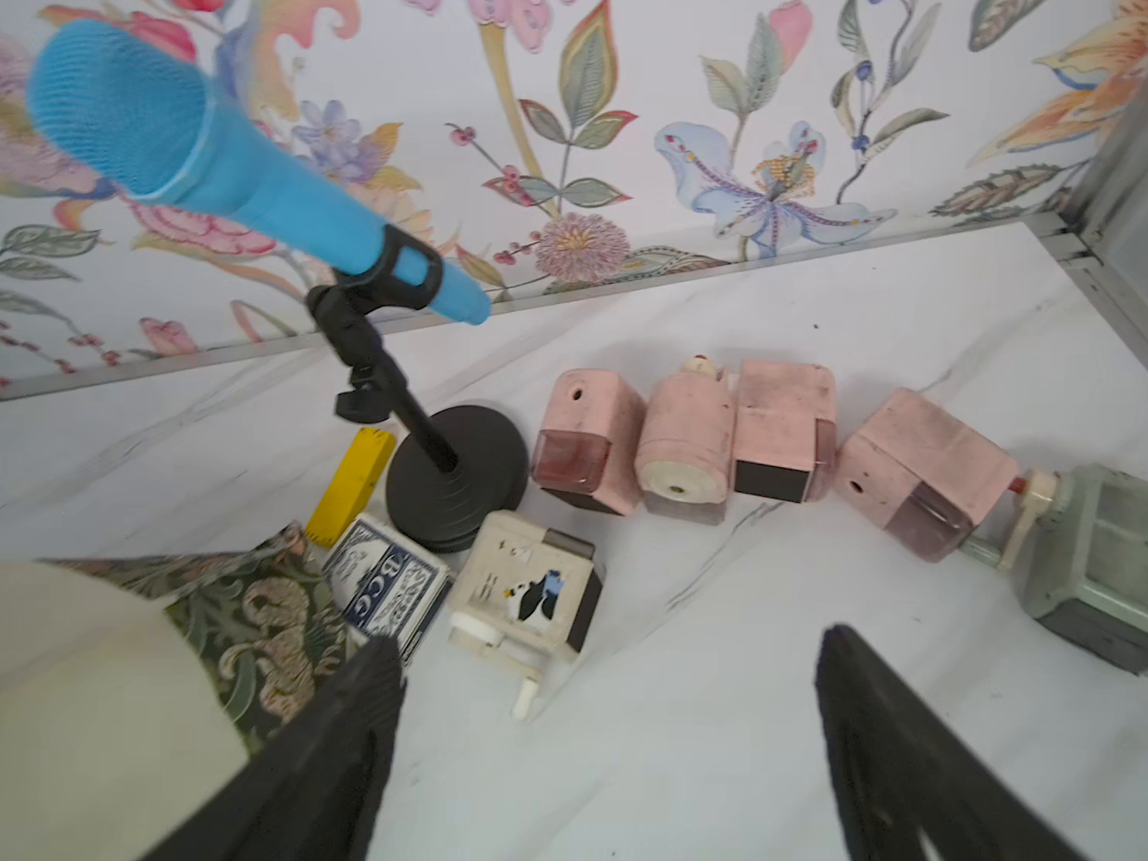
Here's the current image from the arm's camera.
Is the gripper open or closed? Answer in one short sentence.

The gripper is open.

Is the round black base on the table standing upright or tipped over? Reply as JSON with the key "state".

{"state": "upright"}

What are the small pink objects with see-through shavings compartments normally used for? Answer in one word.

Sharpening

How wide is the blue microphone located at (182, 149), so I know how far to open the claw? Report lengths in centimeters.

3.8 centimetres

